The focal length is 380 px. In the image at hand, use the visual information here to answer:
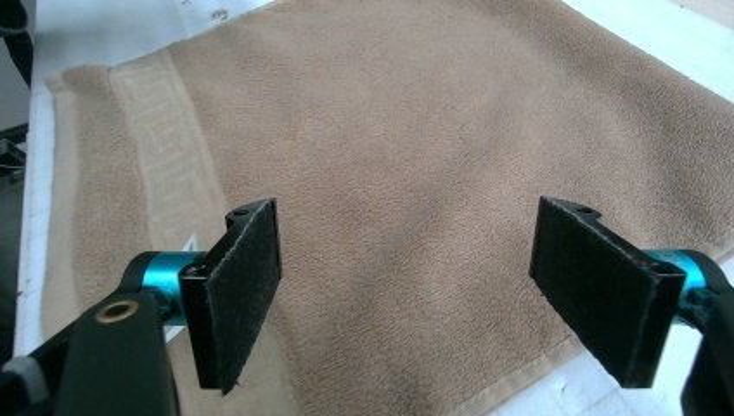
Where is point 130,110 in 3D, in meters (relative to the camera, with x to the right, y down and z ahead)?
(-0.179, -0.074, 0.284)

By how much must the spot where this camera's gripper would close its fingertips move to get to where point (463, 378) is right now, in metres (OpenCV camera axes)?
(0.032, 0.066, 0.047)

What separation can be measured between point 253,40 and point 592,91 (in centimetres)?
26.8

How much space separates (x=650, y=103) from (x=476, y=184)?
133 millimetres

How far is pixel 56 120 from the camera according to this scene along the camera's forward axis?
0.934 feet

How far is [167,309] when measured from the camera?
0.235ft

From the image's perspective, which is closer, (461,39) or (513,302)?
(513,302)

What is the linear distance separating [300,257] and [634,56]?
0.273m

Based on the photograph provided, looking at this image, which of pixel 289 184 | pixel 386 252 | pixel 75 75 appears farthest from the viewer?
pixel 75 75

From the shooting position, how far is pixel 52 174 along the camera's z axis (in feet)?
0.827

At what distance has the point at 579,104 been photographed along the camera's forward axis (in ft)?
0.806

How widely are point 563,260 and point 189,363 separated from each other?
16.4 centimetres

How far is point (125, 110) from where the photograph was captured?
0.933 feet

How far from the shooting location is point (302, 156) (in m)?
0.241

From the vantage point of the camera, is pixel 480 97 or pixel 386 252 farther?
pixel 480 97

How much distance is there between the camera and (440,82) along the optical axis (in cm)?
27.1

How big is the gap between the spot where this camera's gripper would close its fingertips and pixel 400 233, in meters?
0.091

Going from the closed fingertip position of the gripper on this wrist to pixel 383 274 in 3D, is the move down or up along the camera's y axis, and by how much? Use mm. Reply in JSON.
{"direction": "down", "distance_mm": 27}

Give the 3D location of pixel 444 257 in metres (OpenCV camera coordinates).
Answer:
(0.040, 0.025, 0.192)

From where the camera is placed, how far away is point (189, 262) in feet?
0.242

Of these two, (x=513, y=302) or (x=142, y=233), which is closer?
(x=513, y=302)

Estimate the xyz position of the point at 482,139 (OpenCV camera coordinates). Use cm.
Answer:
(7.2, -4.3, 23.6)

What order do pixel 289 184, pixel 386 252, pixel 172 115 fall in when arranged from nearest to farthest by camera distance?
pixel 386 252 → pixel 289 184 → pixel 172 115

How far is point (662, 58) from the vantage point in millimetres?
266

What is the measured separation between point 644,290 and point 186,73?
33.3 cm

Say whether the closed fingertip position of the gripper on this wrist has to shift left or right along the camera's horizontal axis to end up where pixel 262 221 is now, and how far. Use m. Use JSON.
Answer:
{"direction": "left", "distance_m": 0.035}

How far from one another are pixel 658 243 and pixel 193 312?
21.3 centimetres
